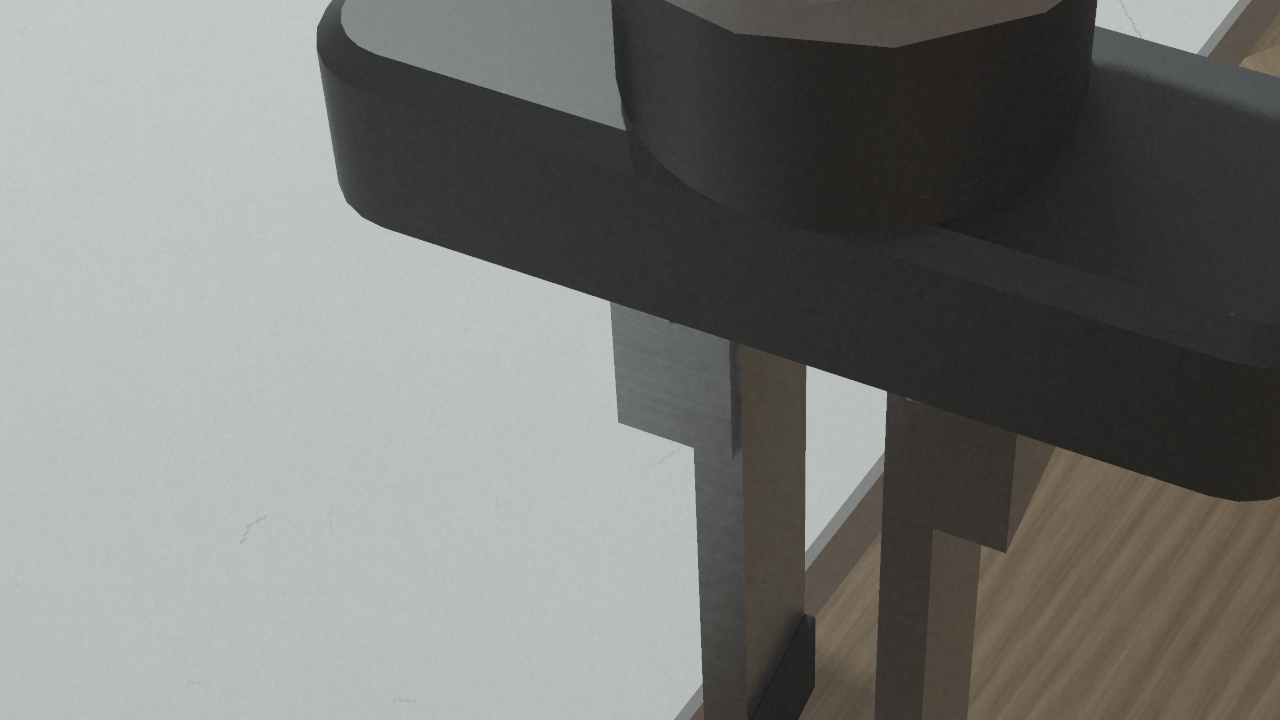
Weighing pixel (318,3) against pixel (738,716) for camera distance, the nearer is pixel (738,716).
Comparing how far pixel (789,651) and pixel (116,474) are from the camera, the farther is pixel (116,474).
The 3D distance between pixel (738,716) and pixel (789,651) comes to 1.5 cm.
The distance between the camera and pixel (740,59) comes out to 34.6 cm.
In terms of distance to the camera, between pixel (795,718) and pixel (723,59) the larger belongs to pixel (795,718).
